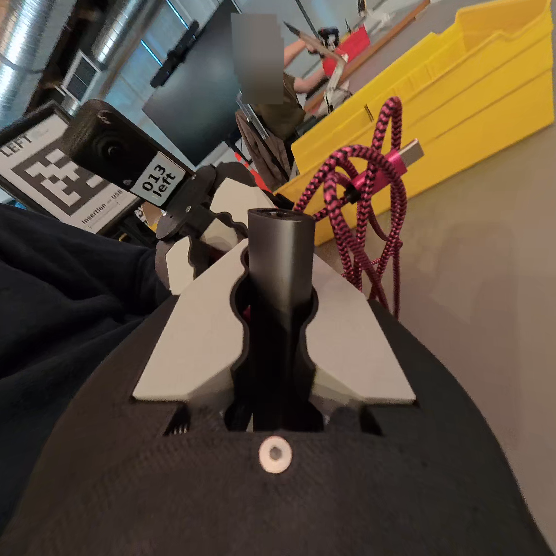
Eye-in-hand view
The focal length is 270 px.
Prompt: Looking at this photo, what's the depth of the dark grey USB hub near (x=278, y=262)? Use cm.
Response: 8.7

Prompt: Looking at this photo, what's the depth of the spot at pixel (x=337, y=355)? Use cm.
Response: 7.4

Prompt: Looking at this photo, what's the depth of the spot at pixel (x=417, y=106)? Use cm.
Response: 24.9

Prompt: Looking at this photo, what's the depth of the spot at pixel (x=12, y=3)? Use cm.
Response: 242.9

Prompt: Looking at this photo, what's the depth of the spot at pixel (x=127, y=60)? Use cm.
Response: 439.9

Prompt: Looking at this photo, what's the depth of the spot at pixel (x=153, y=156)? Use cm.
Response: 20.1

